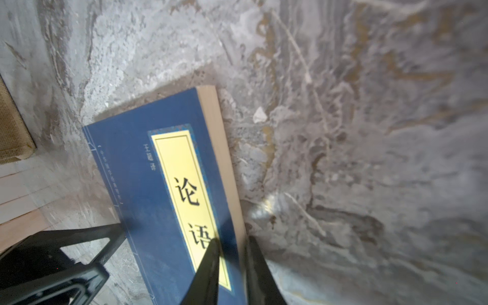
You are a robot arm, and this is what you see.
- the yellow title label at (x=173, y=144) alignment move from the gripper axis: Left: 1 inch / up: 2 inches.
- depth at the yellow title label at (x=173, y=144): 3 inches.
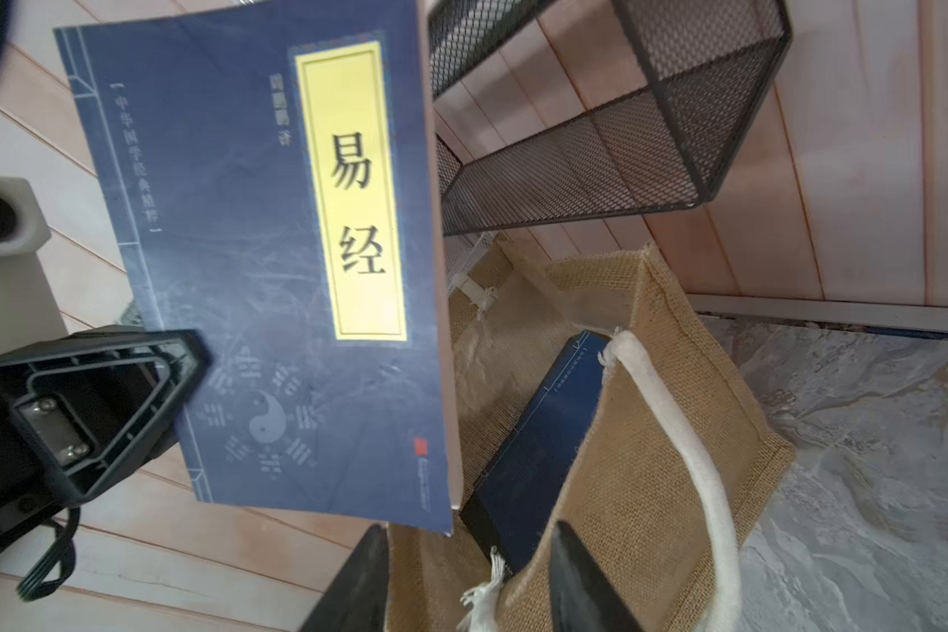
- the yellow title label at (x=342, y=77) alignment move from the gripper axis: Left: 2 inches / up: 4 inches.
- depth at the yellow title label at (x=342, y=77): 4 inches.
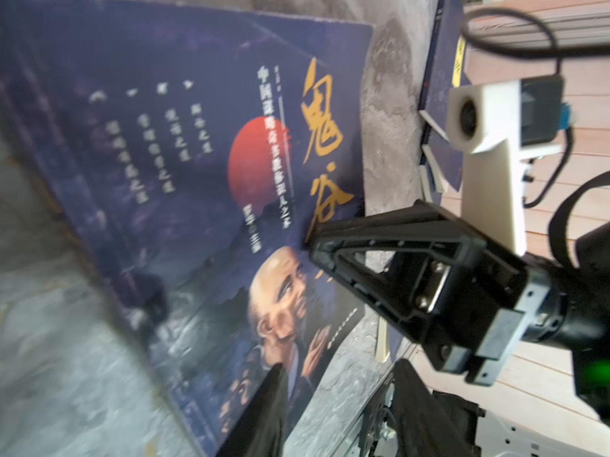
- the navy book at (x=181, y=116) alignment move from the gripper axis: Left: 2 inches / up: 3 inches.
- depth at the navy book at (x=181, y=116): 3 inches.
